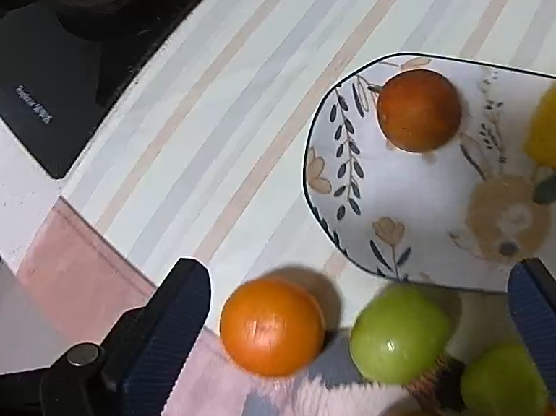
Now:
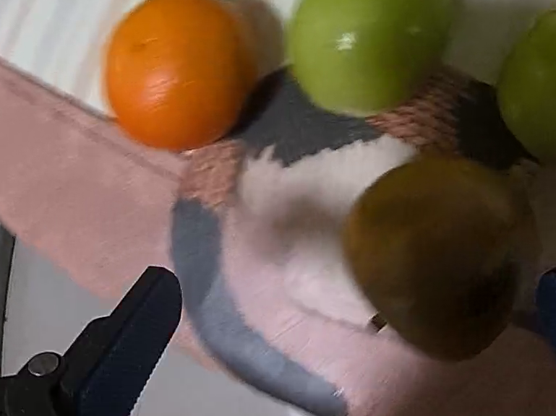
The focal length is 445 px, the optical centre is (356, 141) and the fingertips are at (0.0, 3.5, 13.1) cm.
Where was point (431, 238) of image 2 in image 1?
out of view
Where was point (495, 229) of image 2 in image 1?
out of view
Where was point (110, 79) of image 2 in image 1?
[223, 320]
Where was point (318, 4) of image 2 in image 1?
[373, 323]
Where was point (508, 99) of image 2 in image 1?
[466, 384]
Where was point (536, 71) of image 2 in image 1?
[484, 378]
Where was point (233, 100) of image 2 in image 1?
[307, 357]
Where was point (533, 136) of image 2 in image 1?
[475, 406]
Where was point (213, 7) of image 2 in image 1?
[303, 299]
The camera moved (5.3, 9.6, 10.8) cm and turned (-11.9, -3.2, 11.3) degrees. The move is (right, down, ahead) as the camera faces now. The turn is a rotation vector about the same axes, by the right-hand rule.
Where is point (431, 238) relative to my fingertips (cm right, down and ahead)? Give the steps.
Match in image 1: out of view, so can't triangulate
Depth ≈ 11.1 cm
Right of the camera = (x - centre x) · depth / focal length = (431 - 356) · 11.1 / 445 = 1.9 cm
Down from the camera = (y - centre y) · depth / focal length = (238 - 141) · 11.1 / 445 = 2.4 cm
Offset = (right, down, depth) - fingertips = (1.9, 2.4, 11.1) - (0.0, 3.5, 13.1) = (1.9, -1.1, -2.0) cm
Would closing now pinch that exact spot? maybe
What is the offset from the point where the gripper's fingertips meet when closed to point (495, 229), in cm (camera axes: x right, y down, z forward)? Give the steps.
Match in image 1: out of view, so can't triangulate
Depth ≈ 11.1 cm
Right of the camera ≈ 3.6 cm
Down from the camera ≈ 2.3 cm
Offset = (right, down, depth) - fingertips = (3.6, 2.3, 11.1) - (0.0, 3.5, 13.1) = (3.6, -1.2, -2.0) cm
Would closing now pinch that exact spot? maybe
